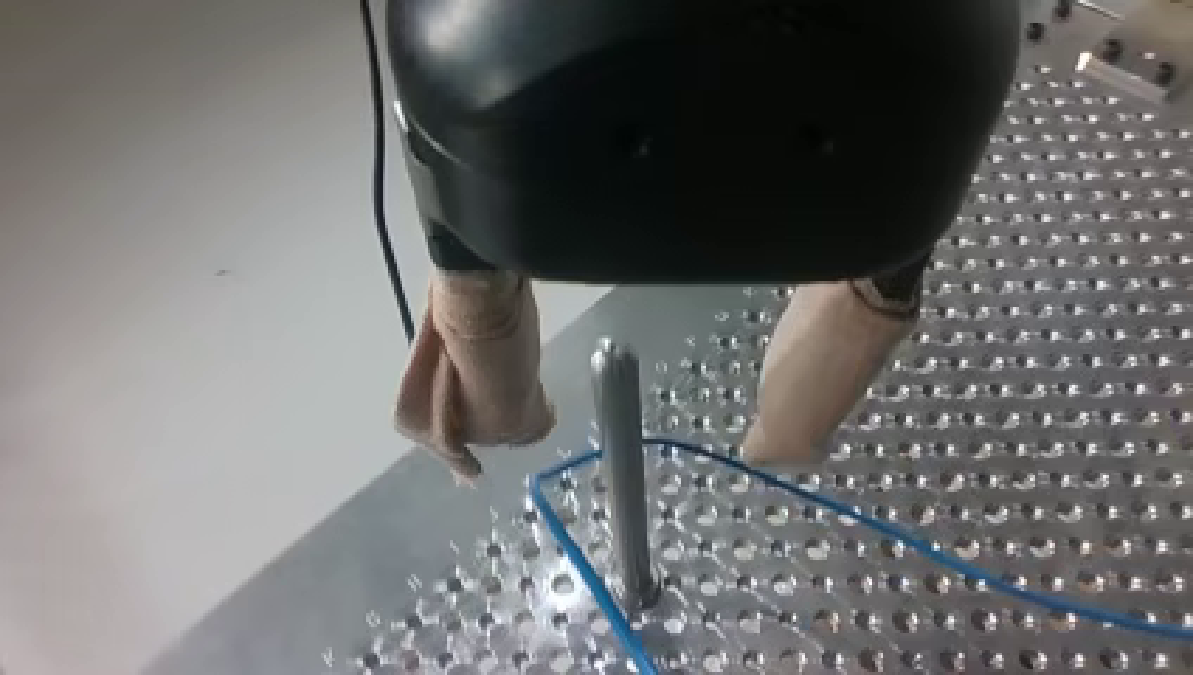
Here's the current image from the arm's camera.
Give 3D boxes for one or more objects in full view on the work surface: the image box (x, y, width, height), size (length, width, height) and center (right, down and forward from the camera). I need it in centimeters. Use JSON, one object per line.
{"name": "metal rod", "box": [591, 338, 70, 272], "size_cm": [1.5, 1.3, 15.6], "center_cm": [1.1, 5.3, 26.4]}

